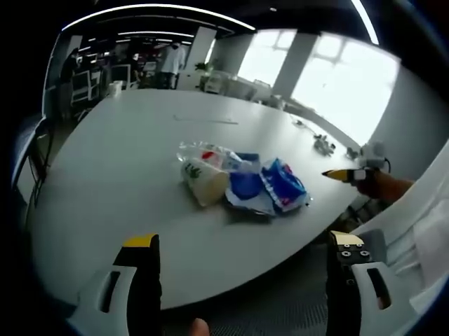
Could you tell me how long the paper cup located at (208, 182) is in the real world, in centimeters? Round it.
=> It's about 9 centimetres long.
